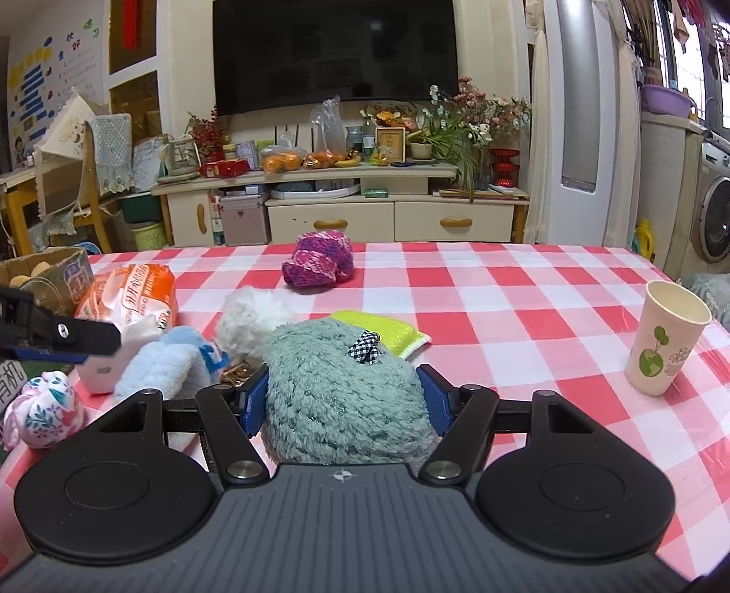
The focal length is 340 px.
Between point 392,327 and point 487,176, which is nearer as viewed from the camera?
point 392,327

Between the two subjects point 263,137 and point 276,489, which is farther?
point 263,137

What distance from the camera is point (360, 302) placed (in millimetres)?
349

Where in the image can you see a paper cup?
(664,342)

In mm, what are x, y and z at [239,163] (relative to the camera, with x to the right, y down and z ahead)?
(-459, -516, 1317)

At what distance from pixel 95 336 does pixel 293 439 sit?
0.285ft

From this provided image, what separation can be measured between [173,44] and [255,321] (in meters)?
1.900

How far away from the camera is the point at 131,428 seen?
0.070 metres

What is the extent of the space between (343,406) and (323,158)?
52.11 inches

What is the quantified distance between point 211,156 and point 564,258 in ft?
5.065

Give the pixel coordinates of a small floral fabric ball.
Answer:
[44,411]

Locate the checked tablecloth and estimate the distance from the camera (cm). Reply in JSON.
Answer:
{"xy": [502, 292], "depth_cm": 35.2}

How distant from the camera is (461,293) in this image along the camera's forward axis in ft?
1.163

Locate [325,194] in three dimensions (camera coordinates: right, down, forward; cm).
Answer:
(-9.2, -37.6, 135.1)

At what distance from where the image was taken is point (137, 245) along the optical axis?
5.145 feet

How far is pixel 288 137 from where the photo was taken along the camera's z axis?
1415 millimetres

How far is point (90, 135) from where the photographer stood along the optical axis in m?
1.110

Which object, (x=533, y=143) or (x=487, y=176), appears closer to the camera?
(x=533, y=143)

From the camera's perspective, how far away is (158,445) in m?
0.057

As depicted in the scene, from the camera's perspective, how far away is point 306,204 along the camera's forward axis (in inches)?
53.27
